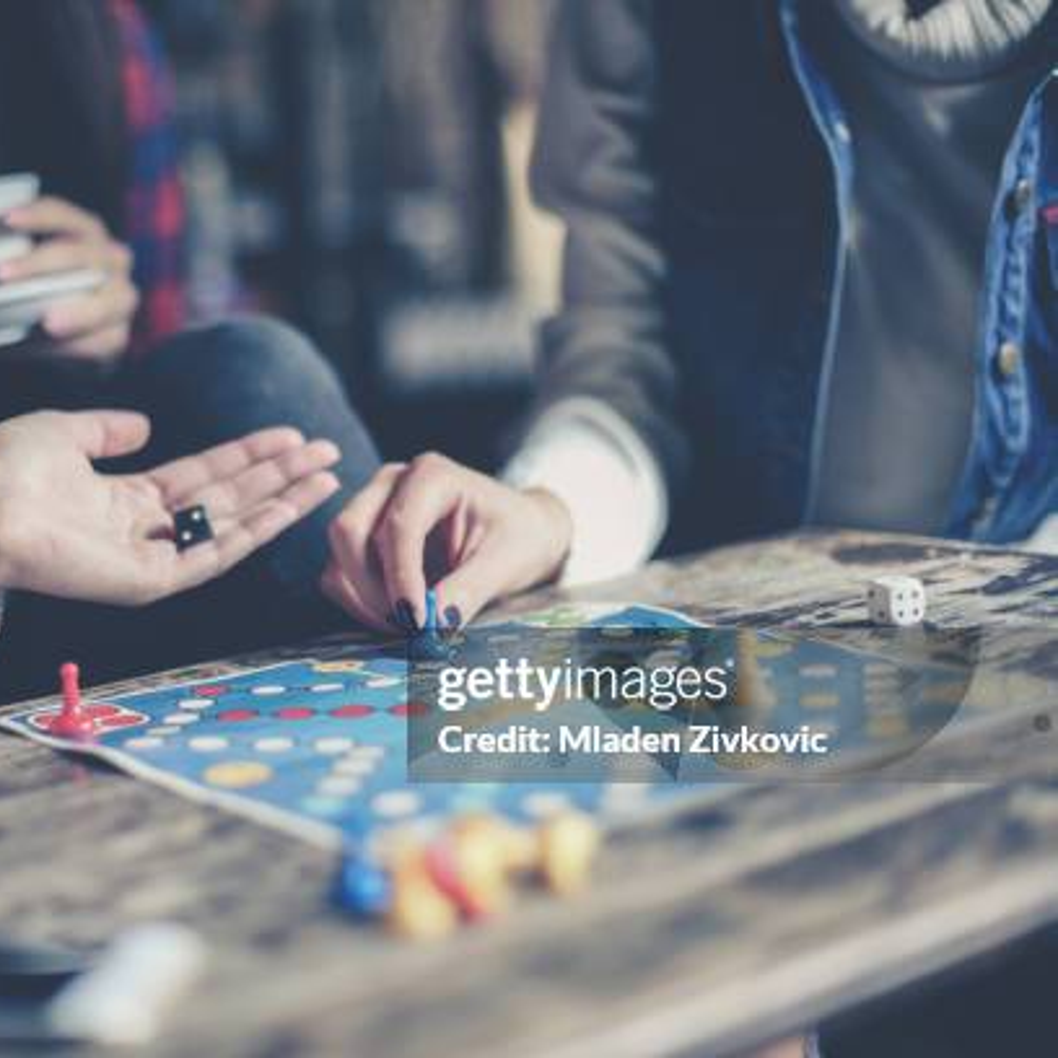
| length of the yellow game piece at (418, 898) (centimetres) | 3 |
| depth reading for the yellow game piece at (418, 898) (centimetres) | 83 |
